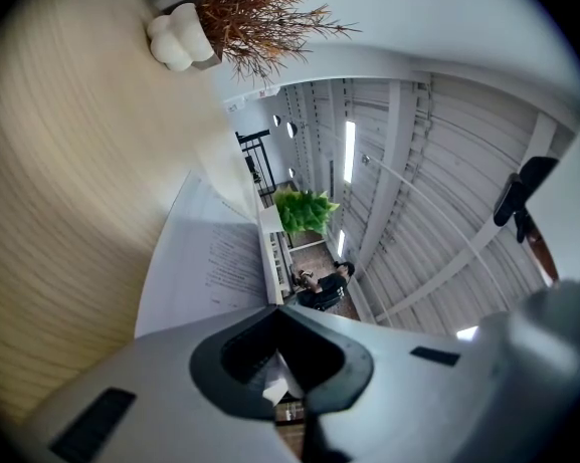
1. Along the viewing direction, how far away is pixel (383, 150)?
234 centimetres
2. Depth-wise, which is further back, pixel (212, 185) or pixel (184, 192)?
pixel (212, 185)
3. From the camera's viewpoint, is pixel (344, 94) closer in than pixel (142, 278)?
no
4. I want to know how far pixel (319, 263) is from the camera.
443 centimetres
5. What's the distance to pixel (367, 107) from the camera position?
222 centimetres
6. In three-dimensional space, how far apart are pixel (367, 107) and pixel (212, 185)?
339 centimetres
